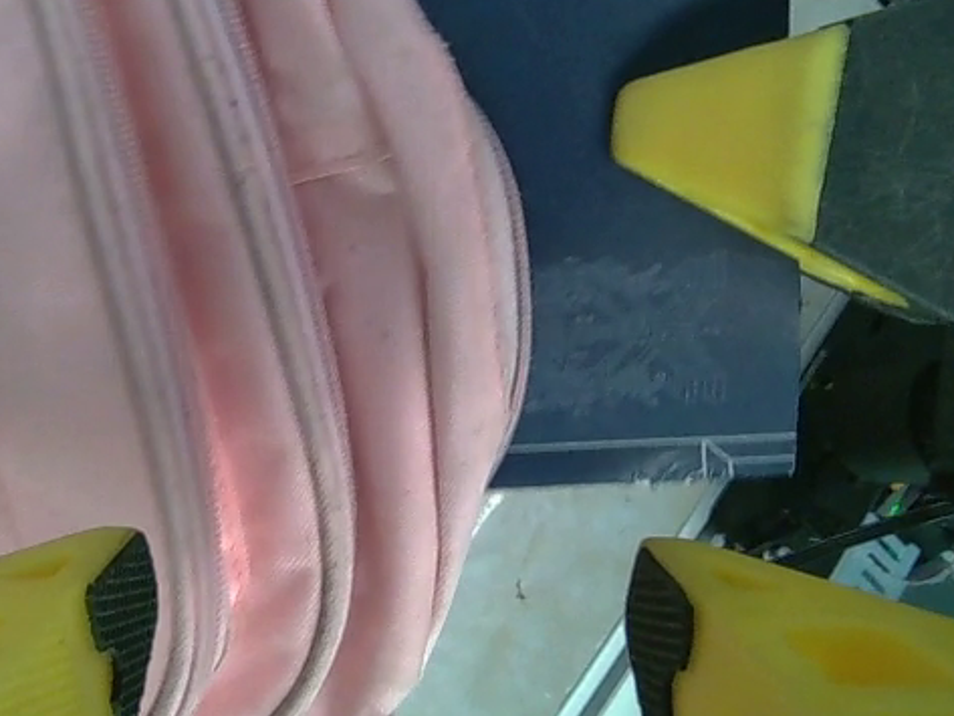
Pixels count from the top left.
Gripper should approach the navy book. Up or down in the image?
up
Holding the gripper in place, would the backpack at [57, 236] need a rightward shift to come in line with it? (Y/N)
Y.
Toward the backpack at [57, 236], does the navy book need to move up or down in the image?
down
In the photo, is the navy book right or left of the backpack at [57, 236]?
right
